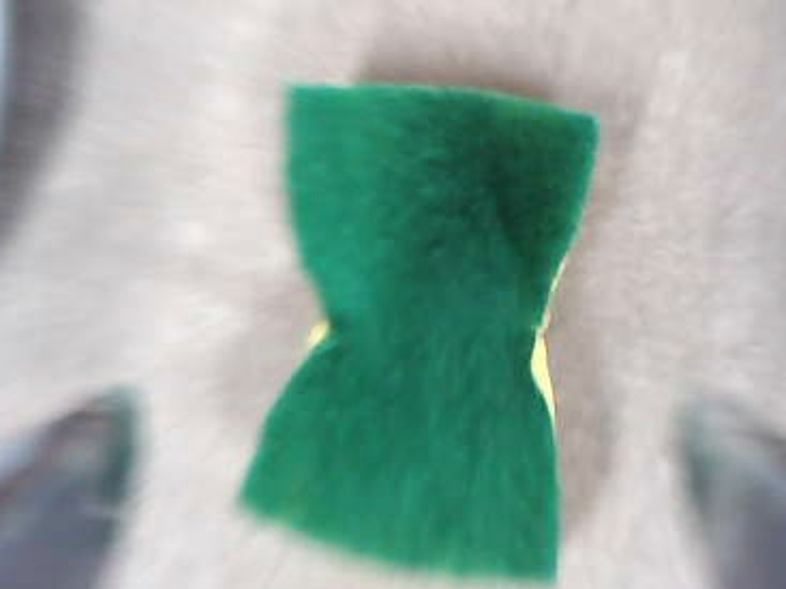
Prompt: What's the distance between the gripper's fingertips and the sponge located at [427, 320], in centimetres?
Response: 6.7 cm

